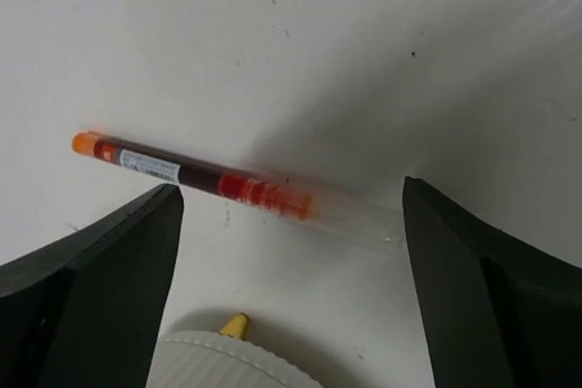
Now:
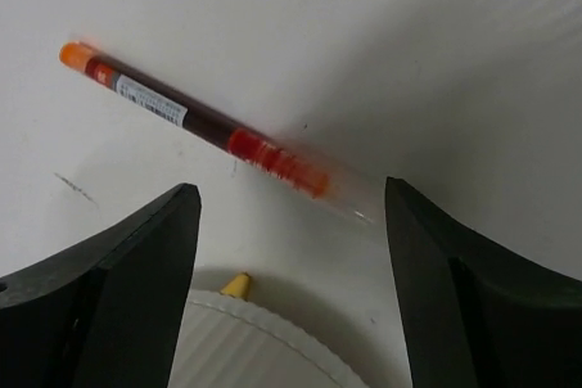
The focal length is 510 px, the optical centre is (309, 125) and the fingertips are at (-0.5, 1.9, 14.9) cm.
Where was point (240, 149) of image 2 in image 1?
[229, 190]
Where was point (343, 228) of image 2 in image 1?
[331, 255]
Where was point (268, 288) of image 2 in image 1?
[265, 329]
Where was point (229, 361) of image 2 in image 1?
out of view
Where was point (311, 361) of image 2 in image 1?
out of view
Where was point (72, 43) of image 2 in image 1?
[82, 133]
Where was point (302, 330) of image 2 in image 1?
[295, 367]
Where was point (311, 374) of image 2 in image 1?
out of view
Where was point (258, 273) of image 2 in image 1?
[255, 313]
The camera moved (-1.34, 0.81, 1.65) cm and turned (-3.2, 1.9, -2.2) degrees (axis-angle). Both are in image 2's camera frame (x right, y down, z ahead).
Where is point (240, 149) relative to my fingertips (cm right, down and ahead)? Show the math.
Same point in image 1: (229, 190)
Lens distortion: small
Corrected for the turn = (229, 190) rotated by (3.2, -1.9, 2.2) degrees = (210, 158)
Shift in x = 210 - 240 = -30 px
Pixels from centre = 210 - 309 = -99 px
Depth = (focal length × move right - pixels from centre × move ahead) / shift = (510 × (-1.34) - (-99) × 1.65) / (-30) = (-683.4 - (-163.35)) / (-30) = -520.05 / (-30) = 17.3 cm
Right of the camera = (x - centre x) × depth / focal length = (240 - 309) × 17.3 / 510 = -2.3 cm
Down from the camera = (y - centre y) × depth / focal length = (149 - 125) × 17.3 / 510 = 0.8 cm
Offset = (right, down, depth) - fingertips = (-2.3, 0.8, 17.3) - (-0.5, 1.9, 14.9) = (-1.8, -1.1, 2.4) cm
Between the fingers? no
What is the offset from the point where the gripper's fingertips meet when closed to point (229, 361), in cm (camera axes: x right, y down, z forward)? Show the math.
Same point in image 1: out of view, so can't triangulate
Depth by eye ≈ 17.4 cm
Right of the camera = (x - centre x) × depth / focal length = (229 - 309) × 17.4 / 510 = -2.7 cm
Down from the camera = (y - centre y) × depth / focal length = (361 - 125) × 17.4 / 510 = 8.1 cm
Offset = (right, down, depth) - fingertips = (-2.7, 8.1, 17.4) - (-0.5, 1.9, 14.9) = (-2.2, 6.2, 2.5) cm
Between the fingers? no
